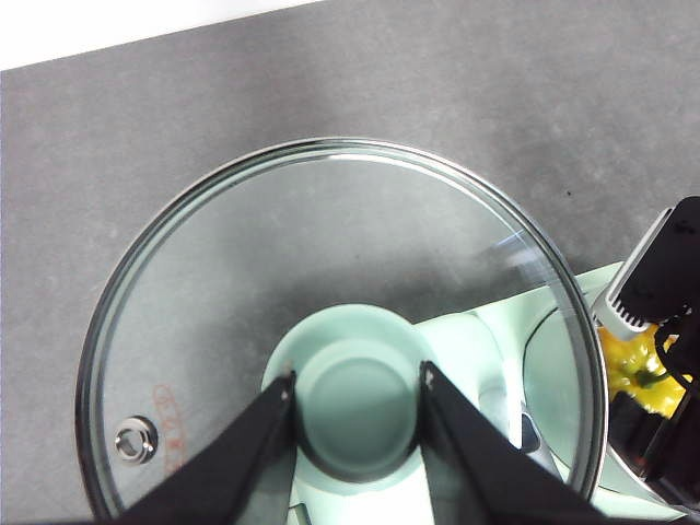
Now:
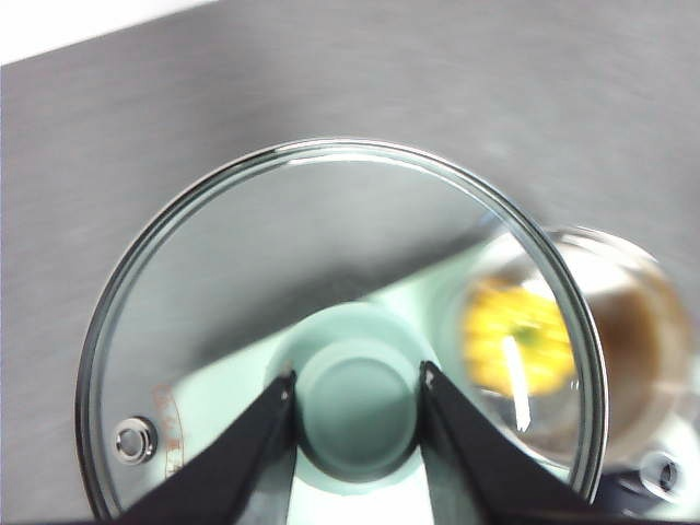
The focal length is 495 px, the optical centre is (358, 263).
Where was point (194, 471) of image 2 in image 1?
on the gripper
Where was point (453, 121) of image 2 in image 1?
[558, 142]
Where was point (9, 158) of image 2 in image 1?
[128, 132]
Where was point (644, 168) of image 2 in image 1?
out of view
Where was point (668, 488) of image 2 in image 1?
out of view
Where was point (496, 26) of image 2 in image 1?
[609, 51]
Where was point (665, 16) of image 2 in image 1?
out of view
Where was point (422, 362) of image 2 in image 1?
on the gripper
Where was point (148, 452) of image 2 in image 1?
moved
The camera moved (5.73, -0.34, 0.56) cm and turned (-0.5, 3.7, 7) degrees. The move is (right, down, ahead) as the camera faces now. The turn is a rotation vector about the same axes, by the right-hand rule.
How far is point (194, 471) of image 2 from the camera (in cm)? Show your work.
In image 1: it moves with the camera, so can't triangulate
Depth by eye ≈ 7.8 cm
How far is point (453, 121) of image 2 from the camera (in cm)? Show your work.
In image 1: (558, 142)
Lens distortion: small
Without the rotation = (558, 142) rotated by (0.5, -3.7, -7) degrees = (506, 119)
Disparity in x = 506 - 453 = 53 px
Pixels from centre = 506 - 358 = 148 px
Depth = (focal length × move right - pixels from centre × move ahead) / disparity = (495 × 5.73 - 148 × 0.56) / 53 = (2836.35 - 82.88) / 53 = 2753.47 / 53 = 52.0 cm
